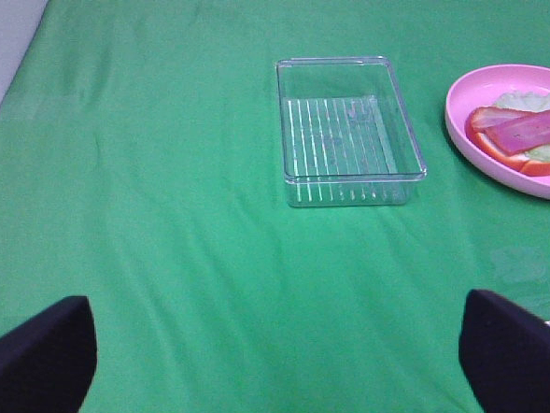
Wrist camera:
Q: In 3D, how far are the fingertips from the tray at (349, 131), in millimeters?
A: Approximately 438 millimeters
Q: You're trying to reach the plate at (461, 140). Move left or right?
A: Right
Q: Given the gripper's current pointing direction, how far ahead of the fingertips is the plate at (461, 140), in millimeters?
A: Approximately 376 millimeters
